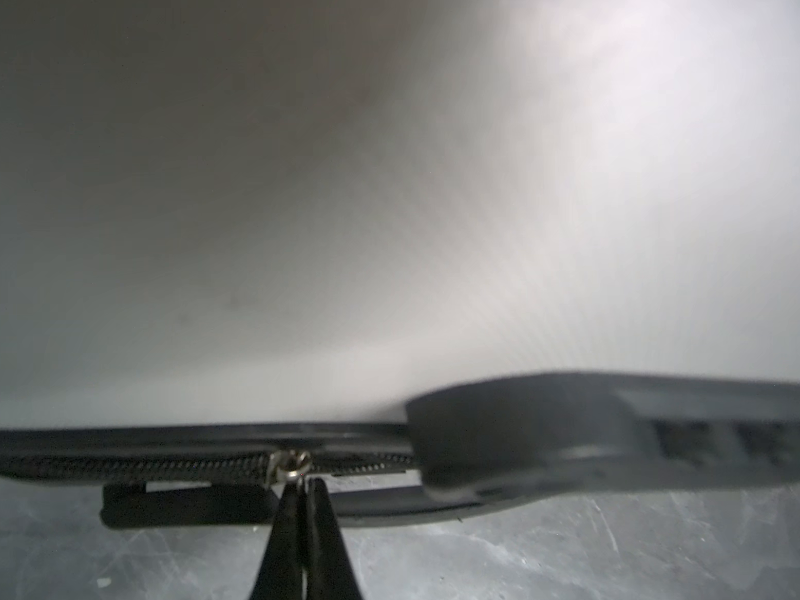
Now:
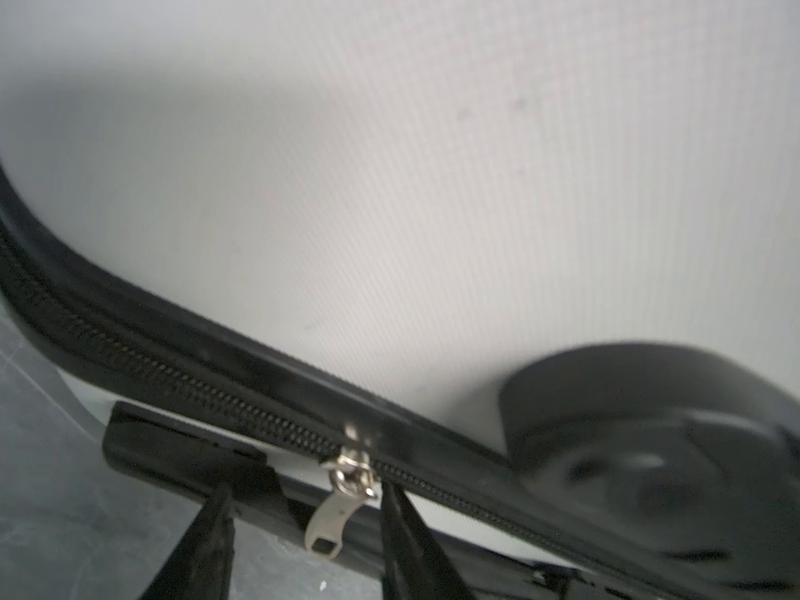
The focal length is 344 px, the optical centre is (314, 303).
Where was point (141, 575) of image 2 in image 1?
[78, 561]
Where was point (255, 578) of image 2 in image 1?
[188, 536]
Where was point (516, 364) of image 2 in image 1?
moved
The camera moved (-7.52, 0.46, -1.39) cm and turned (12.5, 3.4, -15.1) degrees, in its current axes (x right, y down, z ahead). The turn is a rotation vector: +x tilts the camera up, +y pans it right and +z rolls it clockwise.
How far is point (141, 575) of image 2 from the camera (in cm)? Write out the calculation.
Same point in image 1: (78, 561)
Lens distortion: small, but non-square pixels can throw off triangulation
Estimated depth: about 14.0 cm
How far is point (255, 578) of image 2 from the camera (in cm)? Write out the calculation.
Same point in image 1: (188, 536)
Lens distortion: small, but non-square pixels can throw off triangulation
Estimated depth: about 15.4 cm
